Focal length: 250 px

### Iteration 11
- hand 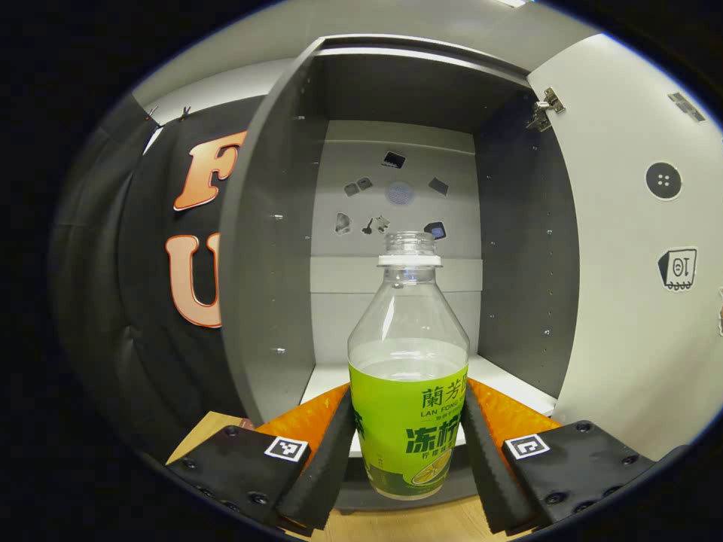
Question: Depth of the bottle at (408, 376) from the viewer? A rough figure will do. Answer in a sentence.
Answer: The estimated depth of the bottle at (408, 376) from the camera is 9 centimetres.

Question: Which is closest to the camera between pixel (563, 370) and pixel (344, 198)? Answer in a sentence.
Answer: Between pixel (563, 370) and pixel (344, 198), the one that comes first in depth is pixel (563, 370).

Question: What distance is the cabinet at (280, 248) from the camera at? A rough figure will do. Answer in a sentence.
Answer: The distance between the lens and the cabinet at (280, 248) is 29 centimetres.


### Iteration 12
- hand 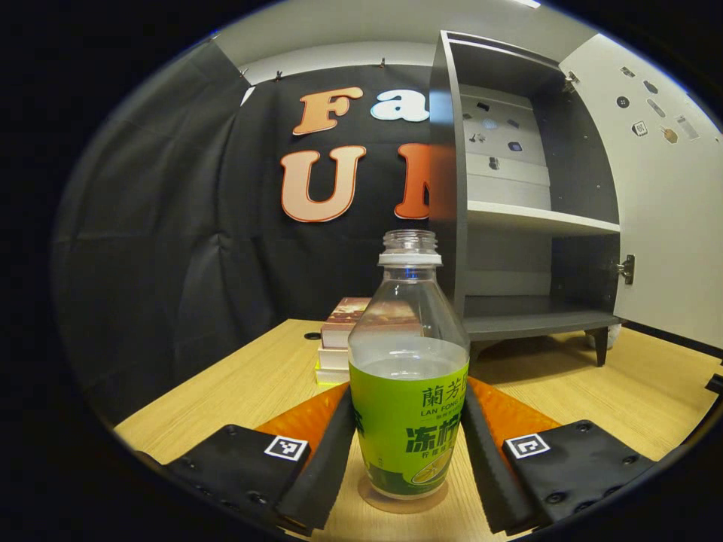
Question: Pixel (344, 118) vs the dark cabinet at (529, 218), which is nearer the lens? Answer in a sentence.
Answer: Looking at pixel (344, 118) and the dark cabinet at (529, 218), what sits nearer the lens is the dark cabinet at (529, 218).

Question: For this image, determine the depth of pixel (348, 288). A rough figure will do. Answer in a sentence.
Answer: By my estimate, pixel (348, 288) is 80 centimetres from the camera.

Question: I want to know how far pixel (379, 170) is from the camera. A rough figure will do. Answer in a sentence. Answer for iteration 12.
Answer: The distance between the lens and pixel (379, 170) is 72 centimetres.


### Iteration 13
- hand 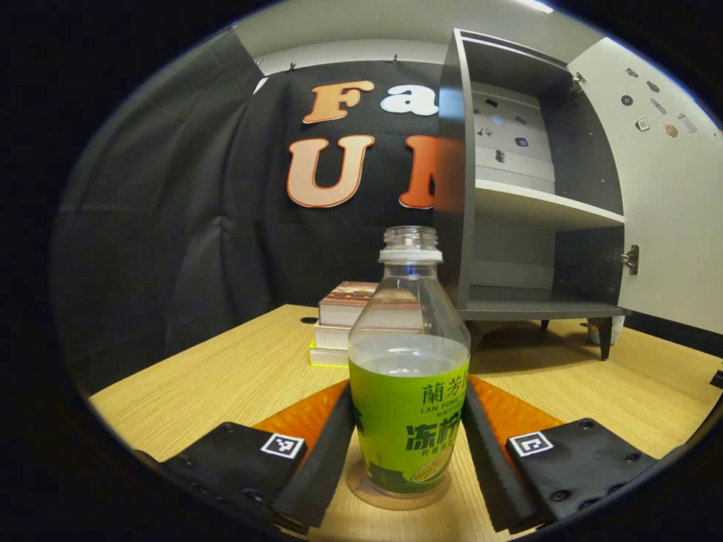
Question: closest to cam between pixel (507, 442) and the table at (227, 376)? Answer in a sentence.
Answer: Of the table at (227, 376) and pixel (507, 442), the one nearer the lens is pixel (507, 442).

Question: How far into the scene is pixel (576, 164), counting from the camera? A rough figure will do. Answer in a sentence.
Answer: The camera depth at pixel (576, 164) is 38 centimetres.

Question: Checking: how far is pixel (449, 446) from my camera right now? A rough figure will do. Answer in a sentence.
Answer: The depth of pixel (449, 446) is 10 centimetres.

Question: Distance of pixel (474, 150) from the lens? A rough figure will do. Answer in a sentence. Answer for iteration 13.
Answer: Pixel (474, 150) appears at a camera distance of 29 centimetres.


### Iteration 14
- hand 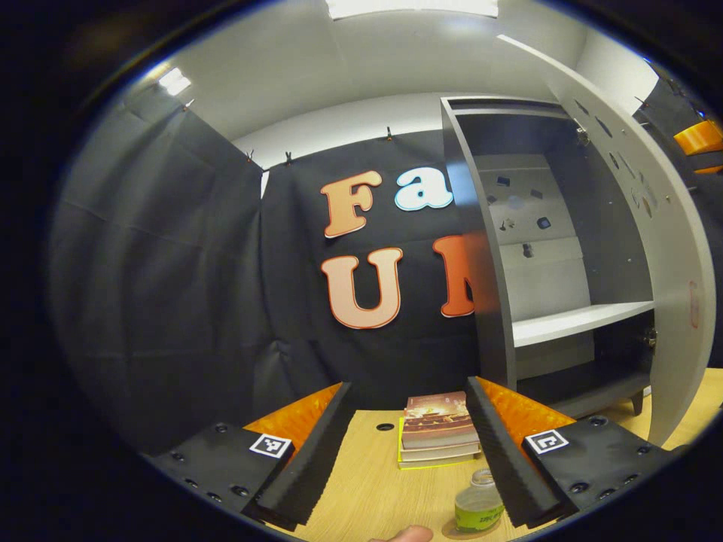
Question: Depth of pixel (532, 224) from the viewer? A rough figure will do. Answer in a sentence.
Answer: In this image, the depth of pixel (532, 224) is roughly 57 centimetres.

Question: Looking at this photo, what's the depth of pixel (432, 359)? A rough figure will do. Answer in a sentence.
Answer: The distance from the camera to pixel (432, 359) is 74 centimetres.

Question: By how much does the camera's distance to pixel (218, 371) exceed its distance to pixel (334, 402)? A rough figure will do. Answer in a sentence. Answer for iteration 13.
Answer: The depth of pixel (218, 371) minus the depth of pixel (334, 402) comes out to 21 centimetres.


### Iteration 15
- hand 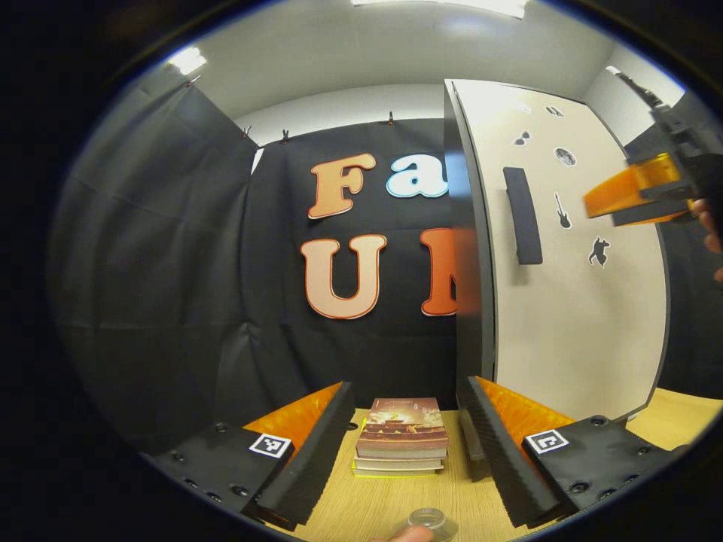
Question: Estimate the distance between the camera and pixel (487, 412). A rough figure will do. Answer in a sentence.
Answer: In camera coordinates, pixel (487, 412) has a depth of 8 centimetres.

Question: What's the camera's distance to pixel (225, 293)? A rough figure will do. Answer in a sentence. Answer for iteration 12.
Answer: Relative to the camera, pixel (225, 293) sits at a depth of 77 centimetres.

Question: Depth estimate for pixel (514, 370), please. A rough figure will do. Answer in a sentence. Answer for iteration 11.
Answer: The range from the camera to pixel (514, 370) is 32 centimetres.

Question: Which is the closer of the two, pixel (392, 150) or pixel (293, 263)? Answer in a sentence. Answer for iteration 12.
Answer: Between pixel (392, 150) and pixel (293, 263), the one closer to the camera is pixel (392, 150).

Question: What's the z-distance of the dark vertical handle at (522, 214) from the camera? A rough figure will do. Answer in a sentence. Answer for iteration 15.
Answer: The dark vertical handle at (522, 214) lies at roughly 26 centimetres from the camera.

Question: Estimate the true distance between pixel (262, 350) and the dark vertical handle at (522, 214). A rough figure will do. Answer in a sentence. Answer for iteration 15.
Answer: The direct distance between pixel (262, 350) and the dark vertical handle at (522, 214) works out to 90 centimetres.

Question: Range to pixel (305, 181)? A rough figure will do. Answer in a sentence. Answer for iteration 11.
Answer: From where the picture was taken, pixel (305, 181) is about 37 centimetres away.

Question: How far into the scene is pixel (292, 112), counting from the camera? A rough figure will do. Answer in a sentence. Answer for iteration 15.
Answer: Pixel (292, 112) sits 166 centimetres from the camera.

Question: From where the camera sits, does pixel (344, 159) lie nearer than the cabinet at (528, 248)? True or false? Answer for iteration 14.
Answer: False.

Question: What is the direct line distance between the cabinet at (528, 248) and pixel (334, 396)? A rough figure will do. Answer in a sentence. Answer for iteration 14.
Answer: As the crow flies, the cabinet at (528, 248) to pixel (334, 396) is 67 centimetres.

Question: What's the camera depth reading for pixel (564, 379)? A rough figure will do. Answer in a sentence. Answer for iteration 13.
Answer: Relative to the camera, pixel (564, 379) sits at a depth of 27 centimetres.

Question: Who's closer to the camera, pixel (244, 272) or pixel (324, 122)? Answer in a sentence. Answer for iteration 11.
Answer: Between pixel (324, 122) and pixel (244, 272), the nearer to the camera turns out to be pixel (244, 272).

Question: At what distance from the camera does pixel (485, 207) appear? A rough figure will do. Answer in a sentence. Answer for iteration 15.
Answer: Along the camera's viewing axis, pixel (485, 207) is 30 centimetres out.

